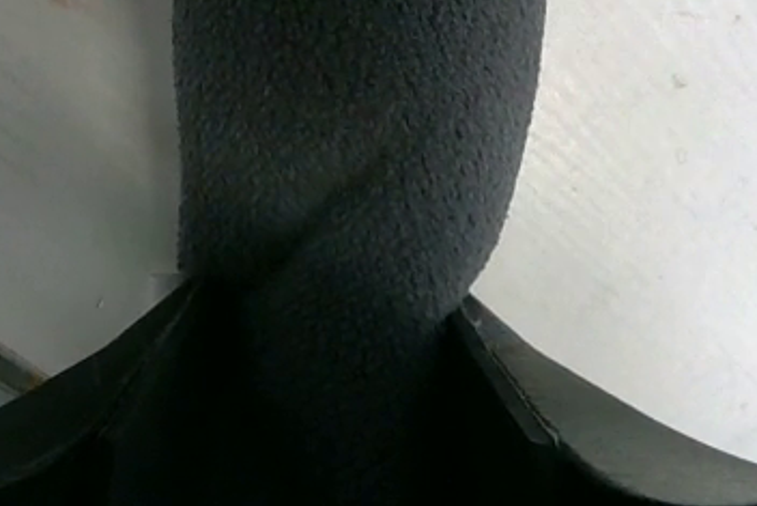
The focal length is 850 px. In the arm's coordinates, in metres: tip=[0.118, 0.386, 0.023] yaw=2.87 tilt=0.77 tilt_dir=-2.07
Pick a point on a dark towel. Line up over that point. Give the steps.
Dark towel: pixel (360, 31)
Where the gripper would land: (319, 302)
Offset right in the image ~ 0.002 m
Offset up in the image ~ 0.045 m
Image right, in the arm's axes = (cos(yaw), sin(yaw)) = (cos(2.87), sin(2.87)) = (-0.963, 0.268)
Image up, in the arm's axes = (-sin(yaw), cos(yaw)) = (-0.268, -0.963)
Move = offset right * image right + offset up * image up = 0.002 * (-0.963, 0.268) + 0.045 * (-0.268, -0.963) = (-0.014, -0.043) m
Goal = tip + move = (0.118, 0.386) + (-0.014, -0.043) = (0.104, 0.343) m
Length of the move = sqrt((-0.014)**2 + (-0.043)**2) = 0.045 m
Lined up to begin with (within 0.02 m)? 0.045 >= 0.02, so no
